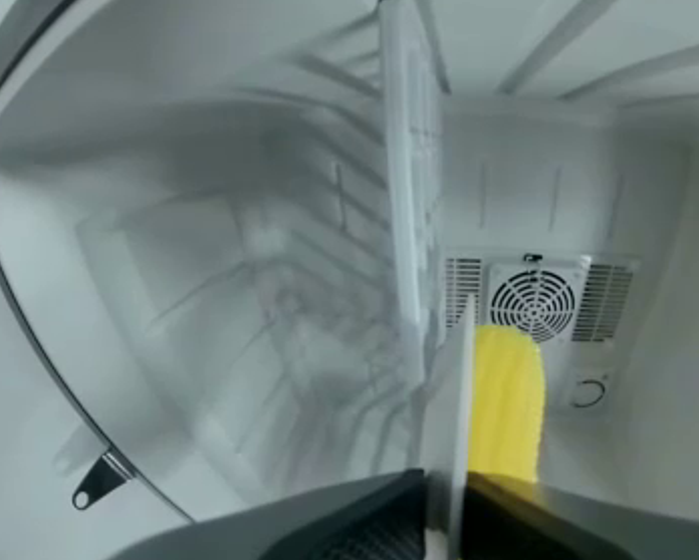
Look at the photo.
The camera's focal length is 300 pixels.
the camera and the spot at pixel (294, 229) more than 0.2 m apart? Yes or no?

yes

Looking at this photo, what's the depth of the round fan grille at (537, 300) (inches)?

9.1 in

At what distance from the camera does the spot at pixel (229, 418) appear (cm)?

24.3 cm

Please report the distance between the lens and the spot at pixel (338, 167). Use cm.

25.6 cm

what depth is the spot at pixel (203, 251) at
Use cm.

22.9 cm

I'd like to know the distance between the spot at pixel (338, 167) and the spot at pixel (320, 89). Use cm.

8.9 cm

